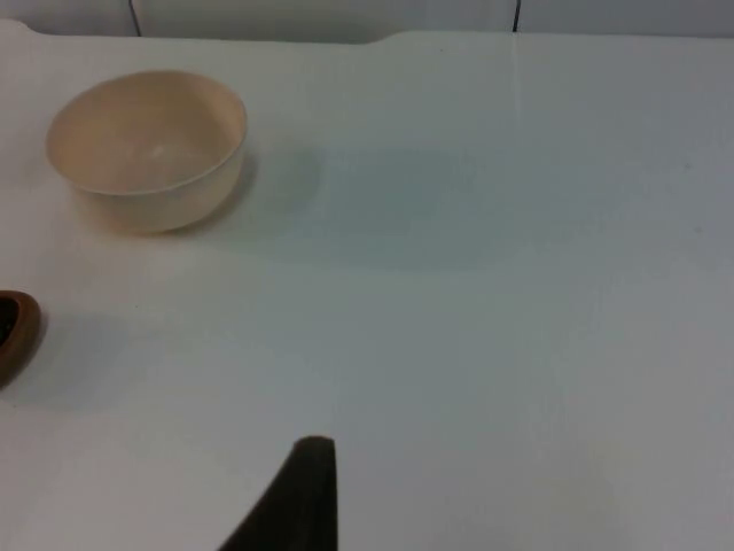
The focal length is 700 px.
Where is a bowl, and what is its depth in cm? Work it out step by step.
Position in the image: (149, 147)
Endpoints: (86, 91), (228, 194)
Size in pixels = sqrt((228 - 86)**2 + (194 - 91)**2) = 175 px
True size ~ 14.2 cm
Depth = focal length * true size / size in pixels = 700 * 14.2 / 175 = 56.8 cm
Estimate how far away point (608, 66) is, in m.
0.679
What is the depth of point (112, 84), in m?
0.555
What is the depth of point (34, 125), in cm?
63.7
